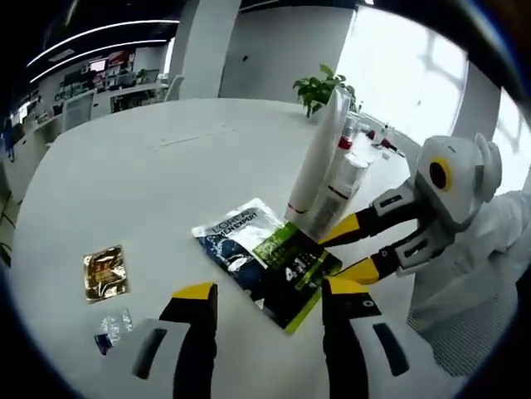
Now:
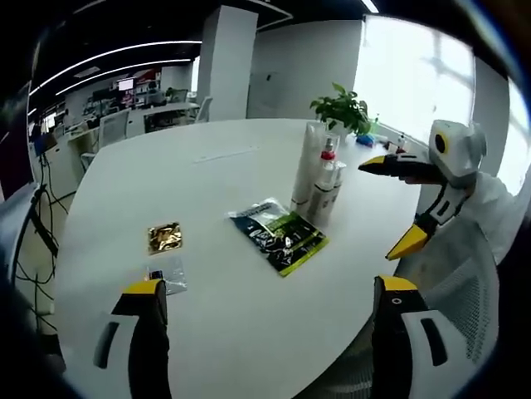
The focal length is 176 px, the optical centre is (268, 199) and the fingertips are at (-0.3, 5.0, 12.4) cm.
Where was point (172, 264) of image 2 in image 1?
[117, 321]
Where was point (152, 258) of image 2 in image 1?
[92, 311]
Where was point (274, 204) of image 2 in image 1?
[260, 210]
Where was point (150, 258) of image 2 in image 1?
[90, 310]
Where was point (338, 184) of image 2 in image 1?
[358, 187]
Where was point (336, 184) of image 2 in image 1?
[358, 186]
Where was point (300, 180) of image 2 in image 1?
[306, 179]
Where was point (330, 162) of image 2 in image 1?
[354, 155]
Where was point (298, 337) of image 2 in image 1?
out of view
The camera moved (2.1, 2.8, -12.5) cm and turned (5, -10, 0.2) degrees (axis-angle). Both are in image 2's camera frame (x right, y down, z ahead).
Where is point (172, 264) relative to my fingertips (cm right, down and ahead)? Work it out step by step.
Match in image 1: (117, 321)
Lens distortion: too large to triangulate
Estimated depth ≈ 22.9 cm
Right of the camera ≈ -14.8 cm
Down from the camera ≈ 9.9 cm
Offset = (right, down, depth) − fingertips = (-14.8, 9.9, 22.9) − (-0.3, 5.0, 12.4) = (-14.5, 4.9, 10.5) cm
Would closing now pinch that exact spot? no
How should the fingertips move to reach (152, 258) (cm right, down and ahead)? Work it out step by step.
Match in image 1: (92, 311)
Lens distortion: too large to triangulate
Estimated depth ≈ 22.6 cm
Right of the camera ≈ -18.8 cm
Down from the camera ≈ 9.6 cm
Offset = (right, down, depth) − fingertips = (-18.8, 9.6, 22.6) − (-0.3, 5.0, 12.4) = (-18.5, 4.6, 10.2) cm
Would closing now pinch that exact spot? no
